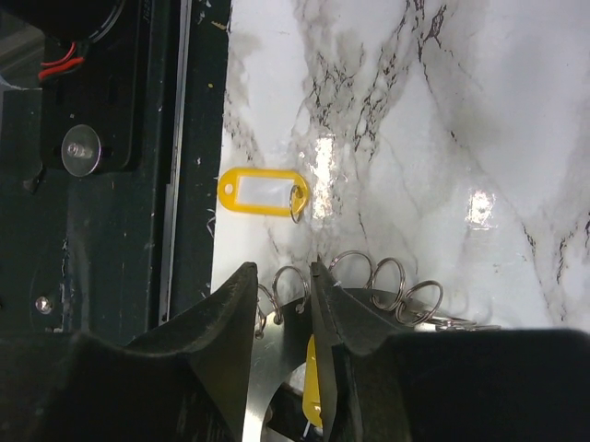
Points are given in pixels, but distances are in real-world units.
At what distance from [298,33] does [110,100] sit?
0.112 metres

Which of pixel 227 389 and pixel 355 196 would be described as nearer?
pixel 227 389

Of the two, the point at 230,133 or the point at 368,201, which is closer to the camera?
the point at 368,201

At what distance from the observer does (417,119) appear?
0.158 m

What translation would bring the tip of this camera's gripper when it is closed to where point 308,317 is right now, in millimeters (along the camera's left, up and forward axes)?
(-11, -24, 18)

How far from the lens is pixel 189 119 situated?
211 millimetres

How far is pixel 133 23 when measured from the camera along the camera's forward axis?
0.197 metres

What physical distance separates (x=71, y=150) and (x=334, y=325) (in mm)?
198

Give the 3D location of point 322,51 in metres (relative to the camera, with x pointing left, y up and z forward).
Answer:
(-0.012, 0.082, 0.171)

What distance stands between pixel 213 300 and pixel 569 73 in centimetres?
15.8

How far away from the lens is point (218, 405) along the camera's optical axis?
7.7 centimetres

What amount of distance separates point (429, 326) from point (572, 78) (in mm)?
114

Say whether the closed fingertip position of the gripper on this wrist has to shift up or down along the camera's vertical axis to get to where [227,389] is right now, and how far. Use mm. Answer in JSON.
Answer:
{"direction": "down", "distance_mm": 20}

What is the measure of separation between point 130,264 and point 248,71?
0.127 metres

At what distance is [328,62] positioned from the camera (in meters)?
0.170

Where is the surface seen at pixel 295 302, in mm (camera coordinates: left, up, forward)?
(1, -37, 171)

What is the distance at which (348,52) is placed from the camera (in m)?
0.167

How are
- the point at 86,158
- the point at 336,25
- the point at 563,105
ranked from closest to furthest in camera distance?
the point at 563,105
the point at 336,25
the point at 86,158

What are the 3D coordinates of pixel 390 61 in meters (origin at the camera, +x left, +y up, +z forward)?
(-0.042, 0.073, 0.161)

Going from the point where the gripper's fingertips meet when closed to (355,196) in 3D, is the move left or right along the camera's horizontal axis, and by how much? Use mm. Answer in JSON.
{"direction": "right", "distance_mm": 33}

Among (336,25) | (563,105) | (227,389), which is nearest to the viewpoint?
(227,389)

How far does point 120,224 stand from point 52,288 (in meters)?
0.065

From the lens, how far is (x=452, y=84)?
15.3cm

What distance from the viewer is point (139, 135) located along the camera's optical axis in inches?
8.01

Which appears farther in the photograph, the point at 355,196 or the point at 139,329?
the point at 139,329

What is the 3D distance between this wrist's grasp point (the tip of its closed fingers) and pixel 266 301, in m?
0.039

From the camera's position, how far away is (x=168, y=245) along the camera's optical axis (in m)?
0.206
